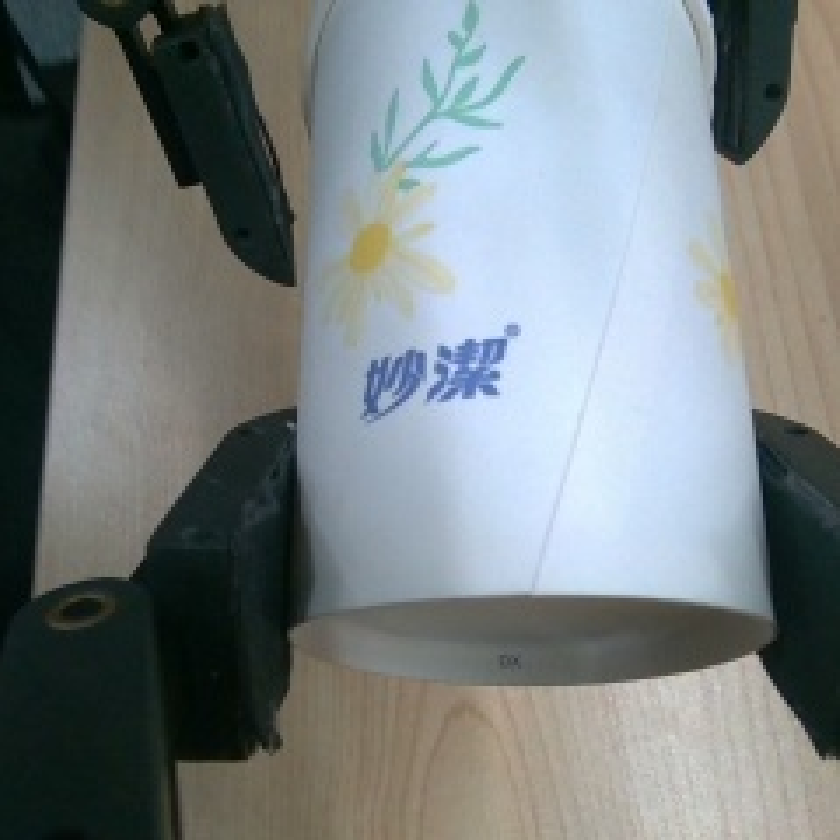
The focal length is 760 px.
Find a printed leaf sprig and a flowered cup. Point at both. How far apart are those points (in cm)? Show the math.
Printed leaf sprig: pixel (449, 85), depth ≈ 7.8 cm
Flowered cup: pixel (533, 540), depth ≈ 6.7 cm
Gap across the image ≈ 4.5 cm
Depth gap = 7.8 - 6.7 = 1.1 cm
Straight-line distance = sqrt(gap across the image^2 + depth gap^2) = sqrt(4.5^2 + 1.1^2) = 4.6 cm
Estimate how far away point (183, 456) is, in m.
0.188
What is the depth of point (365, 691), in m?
0.174
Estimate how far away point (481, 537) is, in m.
0.067
